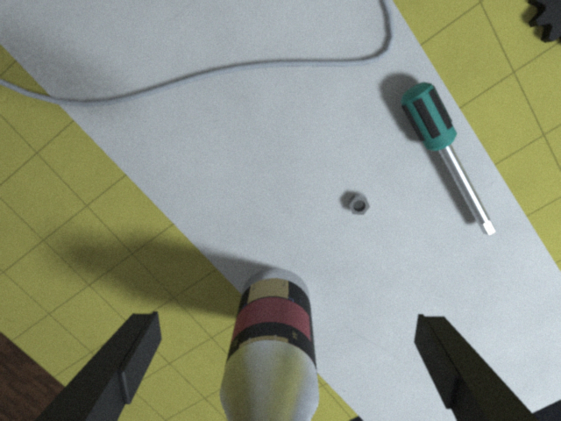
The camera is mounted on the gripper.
Distance (the screwdriver located at <440, 139>, the nut located at <359, 210>) (centimetres): 7
Distance (the point at <536, 202>, the bottle located at <272, 352>) (centimetres): 21
Distance (the point at <183, 403>, the point at <140, 398>) (centimetres): 4
Distance (the point at <88, 187>, the point at <353, 74>) (centimetres): 20
